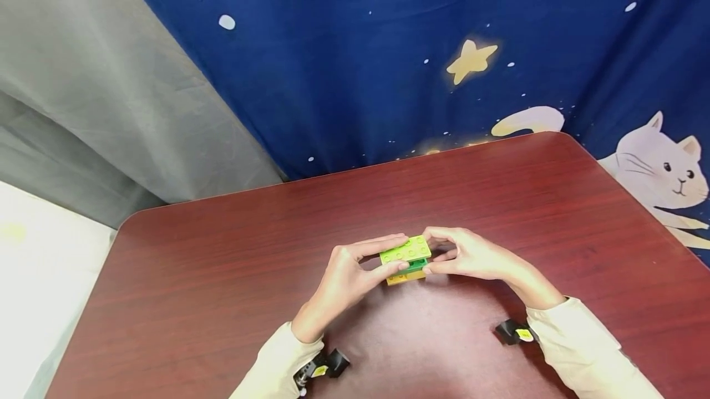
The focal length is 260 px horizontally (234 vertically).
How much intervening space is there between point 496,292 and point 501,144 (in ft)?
1.151

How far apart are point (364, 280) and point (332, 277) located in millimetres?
38

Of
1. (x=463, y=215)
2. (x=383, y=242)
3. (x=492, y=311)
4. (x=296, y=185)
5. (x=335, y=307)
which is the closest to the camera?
(x=335, y=307)

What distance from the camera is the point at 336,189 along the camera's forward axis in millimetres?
555

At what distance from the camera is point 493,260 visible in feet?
1.053

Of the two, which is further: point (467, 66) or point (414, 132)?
point (414, 132)

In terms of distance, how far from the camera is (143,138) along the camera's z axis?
1.446 feet

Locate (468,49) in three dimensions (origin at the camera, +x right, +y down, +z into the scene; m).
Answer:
(0.158, -0.245, 0.388)

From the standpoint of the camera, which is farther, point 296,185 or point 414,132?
point 296,185

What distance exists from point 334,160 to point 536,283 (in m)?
0.413

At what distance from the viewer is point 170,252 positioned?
50.8 cm

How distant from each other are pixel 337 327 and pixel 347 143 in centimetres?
35.8

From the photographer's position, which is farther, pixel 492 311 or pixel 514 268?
pixel 492 311

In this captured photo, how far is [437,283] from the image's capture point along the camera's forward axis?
417mm

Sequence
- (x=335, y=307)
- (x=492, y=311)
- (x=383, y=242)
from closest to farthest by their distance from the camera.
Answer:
(x=335, y=307) → (x=383, y=242) → (x=492, y=311)

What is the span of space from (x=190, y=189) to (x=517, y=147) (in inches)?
27.88

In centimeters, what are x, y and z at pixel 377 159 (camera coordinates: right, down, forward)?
(3.4, -9.6, 57.9)

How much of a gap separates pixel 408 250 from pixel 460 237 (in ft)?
0.245

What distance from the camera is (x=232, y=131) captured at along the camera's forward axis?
1.414 feet

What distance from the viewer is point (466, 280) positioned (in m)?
0.414

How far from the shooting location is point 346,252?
12.17 inches

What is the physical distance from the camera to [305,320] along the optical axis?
0.293 metres

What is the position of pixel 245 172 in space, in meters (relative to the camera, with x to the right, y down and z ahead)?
(-0.231, -0.059, 0.523)
